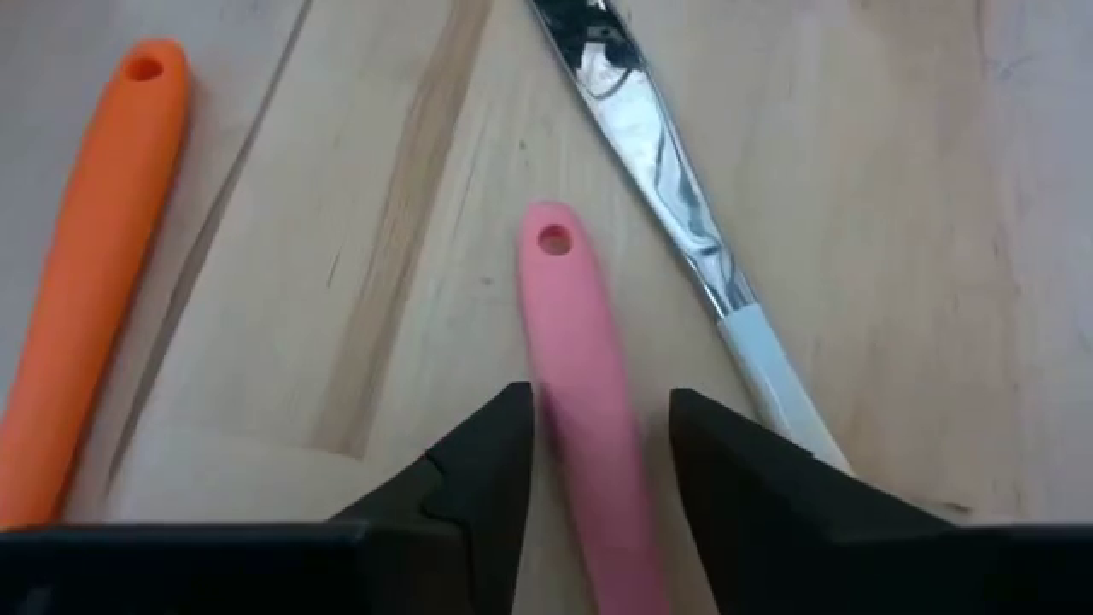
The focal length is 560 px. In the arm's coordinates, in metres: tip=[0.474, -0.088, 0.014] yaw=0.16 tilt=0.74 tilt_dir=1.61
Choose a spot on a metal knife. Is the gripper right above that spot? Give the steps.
Metal knife: at (658, 171)
Spot straight below the gripper: (602, 409)
Error right in the picture ~ 0.011 m
Error up in the picture ~ 0.050 m
Picture right, in the arm's axes = (cos(yaw), sin(yaw)) = (cos(0.16), sin(0.16)) = (0.987, 0.159)
Picture up, in the arm's axes = (-sin(yaw), cos(yaw)) = (-0.159, 0.987)
Move = error right * picture right + error up * picture up = 0.011 * (0.987, 0.159) + 0.050 * (-0.159, 0.987) = (0.003, 0.051) m
Target = tip + move = (0.474, -0.088) + (0.003, 0.051) = (0.477, -0.037) m
Distance to move = sqrt(0.003**2 + 0.051**2) = 0.051 m
Lined up (within 0.02 m)? 0.051 >= 0.02, so no
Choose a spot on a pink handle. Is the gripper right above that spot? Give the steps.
Pink handle: at (581, 410)
Spot straight below the gripper: (602, 409)
Error right in the picture ~ -0.006 m
Error up in the picture ~ -0.002 m
Picture right, in the arm's axes = (cos(yaw), sin(yaw)) = (cos(0.16), sin(0.16)) = (0.987, 0.159)
Picture up, in the arm's axes = (-sin(yaw), cos(yaw)) = (-0.159, 0.987)
Move = error right * picture right + error up * picture up = -0.006 * (0.987, 0.159) + (-0.002) * (-0.159, 0.987) = (-0.006, -0.003) m
Target = tip + move = (0.474, -0.088) + (-0.006, -0.003) = (0.468, -0.091) m
Distance to move = sqrt((-0.006)**2 + (-0.003)**2) = 0.007 m
Lined up (within 0.02 m)? 0.007 < 0.02, so yes
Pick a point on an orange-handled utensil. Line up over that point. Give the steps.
Orange-handled utensil: at (94, 275)
Spot straight below the gripper: (602, 409)
Error right in the picture ~ -0.094 m
Error up in the picture ~ 0.019 m
Picture right, in the arm's axes = (cos(yaw), sin(yaw)) = (cos(0.16), sin(0.16)) = (0.987, 0.159)
Picture up, in the arm's axes = (-sin(yaw), cos(yaw)) = (-0.159, 0.987)
Move = error right * picture right + error up * picture up = -0.094 * (0.987, 0.159) + 0.019 * (-0.159, 0.987) = (-0.096, 0.004) m
Target = tip + move = (0.474, -0.088) + (-0.096, 0.004) = (0.378, -0.084) m
Distance to move = sqrt((-0.096)**2 + 0.004**2) = 0.096 m
Lined up before moving (within 0.02 m)? 0.096 >= 0.02, so no
